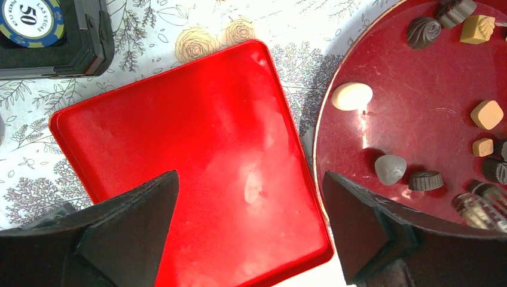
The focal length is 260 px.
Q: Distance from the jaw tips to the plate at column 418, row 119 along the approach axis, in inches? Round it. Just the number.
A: 5
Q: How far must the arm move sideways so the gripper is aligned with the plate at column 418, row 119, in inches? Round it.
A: 7 to the right
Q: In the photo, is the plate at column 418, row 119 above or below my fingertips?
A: above
